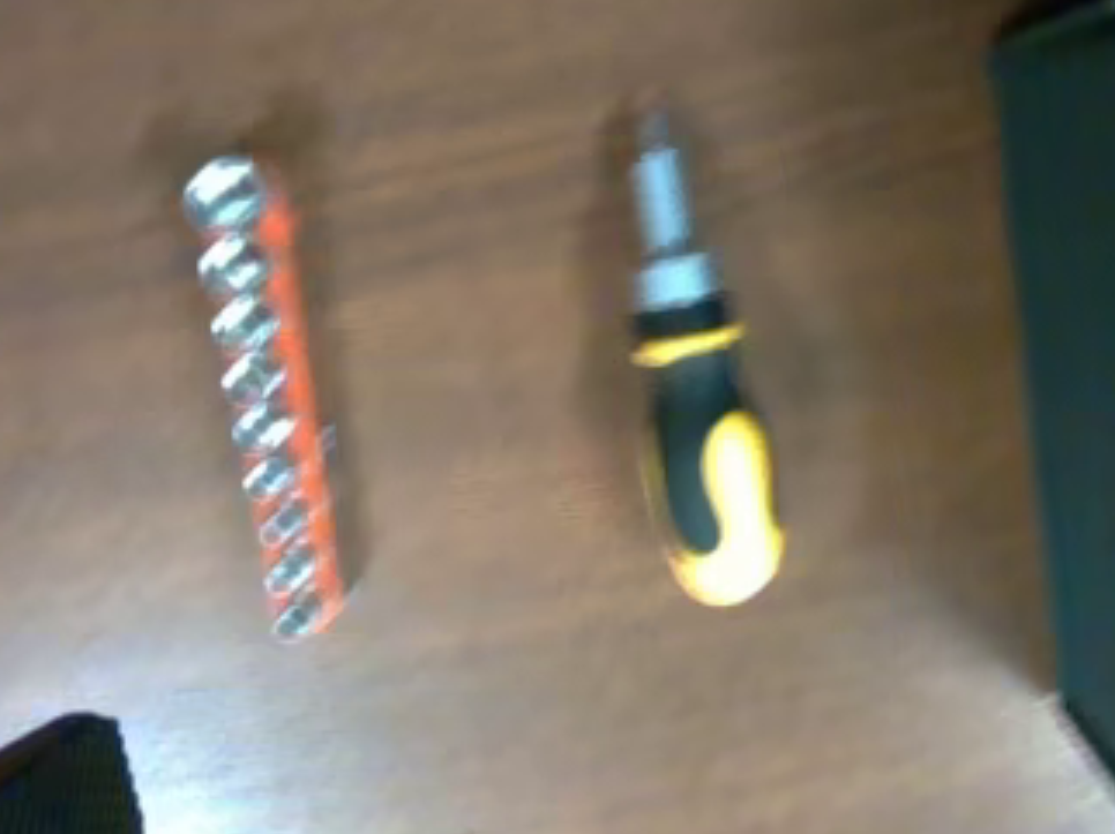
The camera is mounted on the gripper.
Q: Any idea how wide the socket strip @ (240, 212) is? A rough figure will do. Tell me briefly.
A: Approximately 0.02 m.
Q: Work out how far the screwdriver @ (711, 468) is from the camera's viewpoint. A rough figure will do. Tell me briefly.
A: Depth: 0.27 m.
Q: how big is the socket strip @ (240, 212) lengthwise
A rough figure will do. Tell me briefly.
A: around 0.12 m
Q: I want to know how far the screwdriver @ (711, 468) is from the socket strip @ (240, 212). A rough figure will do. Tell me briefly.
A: About 0.13 m.
